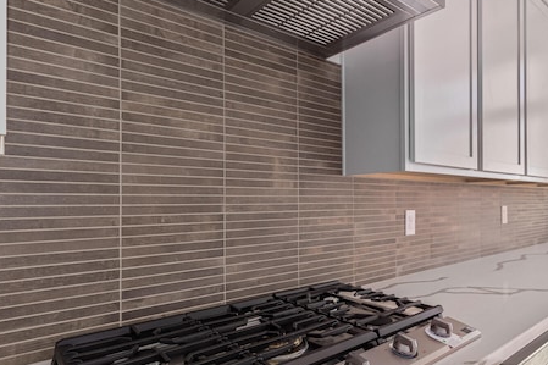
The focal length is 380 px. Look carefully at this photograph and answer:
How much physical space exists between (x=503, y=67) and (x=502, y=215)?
1.07 metres

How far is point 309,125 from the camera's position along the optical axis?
1299 mm

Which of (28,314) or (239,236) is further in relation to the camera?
(239,236)

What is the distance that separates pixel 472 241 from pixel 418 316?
125 cm

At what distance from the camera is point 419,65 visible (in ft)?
3.79

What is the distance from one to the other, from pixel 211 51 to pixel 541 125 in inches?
65.5

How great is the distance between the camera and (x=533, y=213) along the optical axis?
2611 mm

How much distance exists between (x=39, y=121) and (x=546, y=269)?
2070 mm

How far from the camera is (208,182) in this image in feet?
3.49

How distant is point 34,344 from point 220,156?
606mm

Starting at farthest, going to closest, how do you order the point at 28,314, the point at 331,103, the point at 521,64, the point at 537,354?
the point at 521,64 > the point at 331,103 > the point at 537,354 > the point at 28,314

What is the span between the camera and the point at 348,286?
4.06ft

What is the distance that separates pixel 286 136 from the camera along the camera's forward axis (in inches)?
48.9

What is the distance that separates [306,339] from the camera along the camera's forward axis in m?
0.80

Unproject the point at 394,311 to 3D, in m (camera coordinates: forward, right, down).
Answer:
(0.96, 0.32, 0.34)

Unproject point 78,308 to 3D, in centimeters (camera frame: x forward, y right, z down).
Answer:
(86, -43, 28)

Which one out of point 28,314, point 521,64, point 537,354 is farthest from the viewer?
point 521,64

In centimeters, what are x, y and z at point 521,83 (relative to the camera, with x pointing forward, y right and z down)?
(165, 110, -44)

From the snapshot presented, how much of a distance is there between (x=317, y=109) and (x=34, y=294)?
959mm

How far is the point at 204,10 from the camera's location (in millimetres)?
1056

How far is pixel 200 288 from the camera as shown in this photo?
3.41ft

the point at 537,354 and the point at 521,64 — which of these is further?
the point at 521,64
